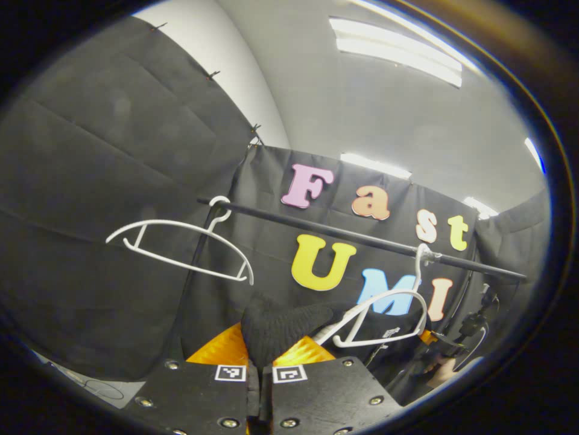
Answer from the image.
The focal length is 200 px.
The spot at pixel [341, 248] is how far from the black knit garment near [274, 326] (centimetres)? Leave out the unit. 94.0
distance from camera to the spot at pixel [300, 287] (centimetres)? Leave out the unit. 92.0
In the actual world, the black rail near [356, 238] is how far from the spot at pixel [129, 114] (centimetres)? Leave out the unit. 85.9
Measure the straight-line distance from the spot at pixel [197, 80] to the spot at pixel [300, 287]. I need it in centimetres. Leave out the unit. 143.7
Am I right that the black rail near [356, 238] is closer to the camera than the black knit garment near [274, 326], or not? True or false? false
